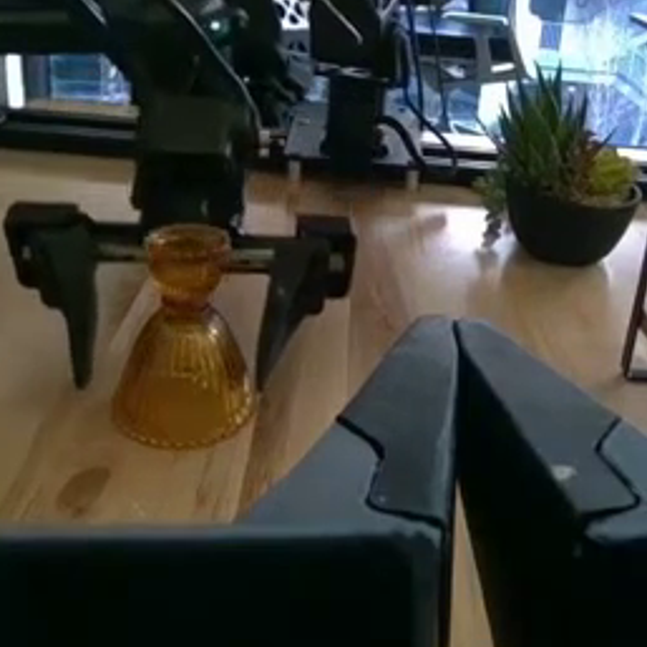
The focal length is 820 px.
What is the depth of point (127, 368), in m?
0.41
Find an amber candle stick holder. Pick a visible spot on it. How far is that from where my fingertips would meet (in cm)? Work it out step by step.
Where the fingertips would meet: pixel (461, 348), depth: about 10.9 cm
Amber candle stick holder: pixel (182, 399), depth: about 38.3 cm
Ahead = object depth - fingertip depth = 38.3 - 10.9 = 27.4 cm
Right of the fingertips: about -10.5 cm
Down from the fingertips: about 7.1 cm
Distance = sqrt(ahead^2 + right^2 + down^2) = sqrt(27.4^2 + (-10.5)^2 + 7.1^2) = 30.2 cm
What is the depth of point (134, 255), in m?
0.43
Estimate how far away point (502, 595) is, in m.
0.08
